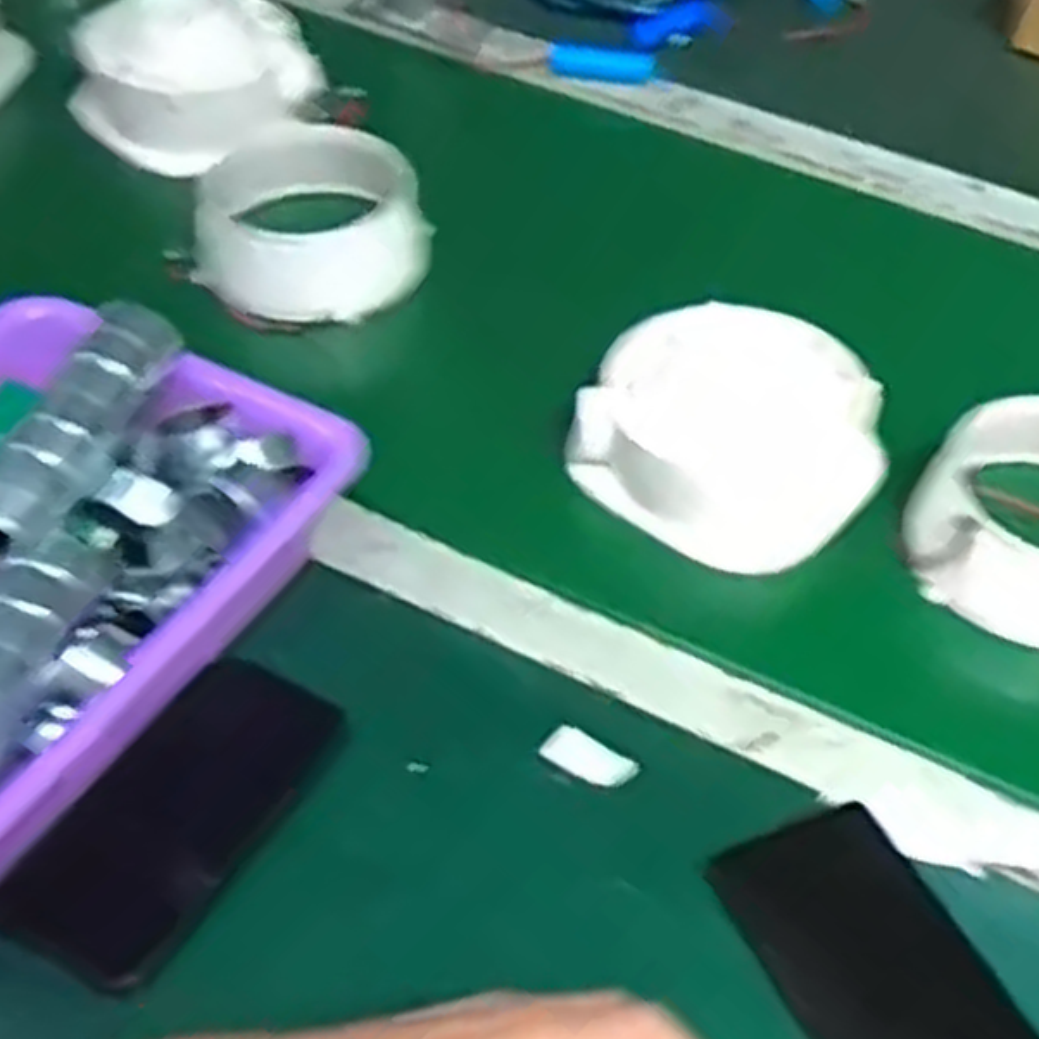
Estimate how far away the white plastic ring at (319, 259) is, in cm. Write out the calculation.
Endpoints: (193, 225), (430, 225)
True size ≈ 14.1 cm
Size in pixels = 430 − 193 = 237 px
Focal length ≈ 1360 px
Depth = focal length × true size ÷ size in pixels = 1360 × 14.1 ÷ 237 = 80.9 cm
